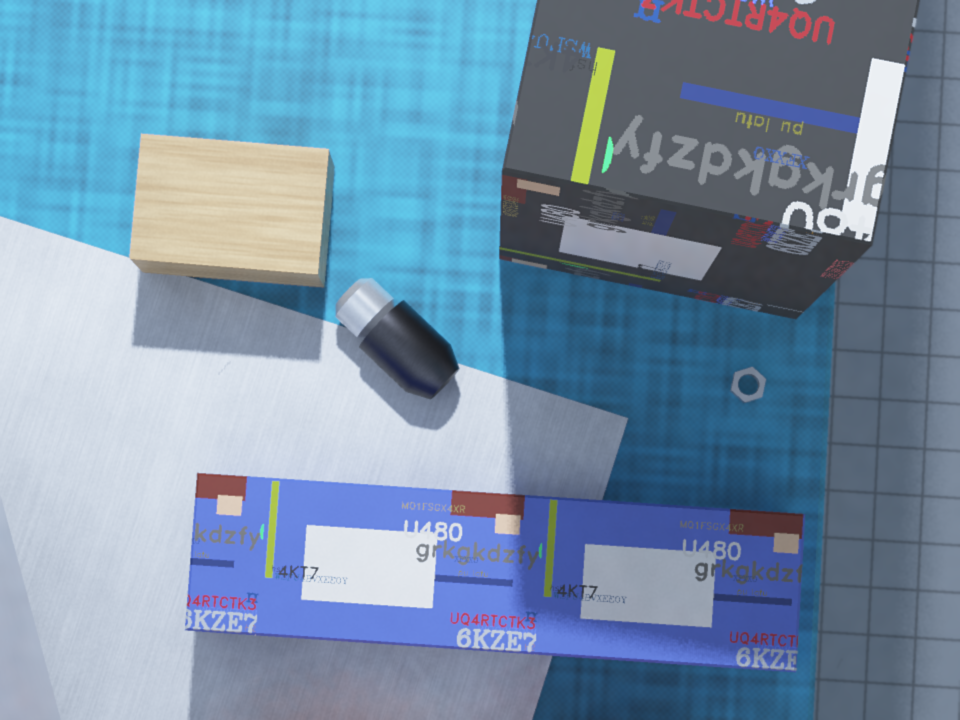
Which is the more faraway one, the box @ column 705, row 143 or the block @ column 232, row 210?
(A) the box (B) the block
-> B
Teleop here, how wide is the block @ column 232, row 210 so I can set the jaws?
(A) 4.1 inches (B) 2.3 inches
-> B
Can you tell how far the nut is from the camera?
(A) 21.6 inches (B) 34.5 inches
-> B
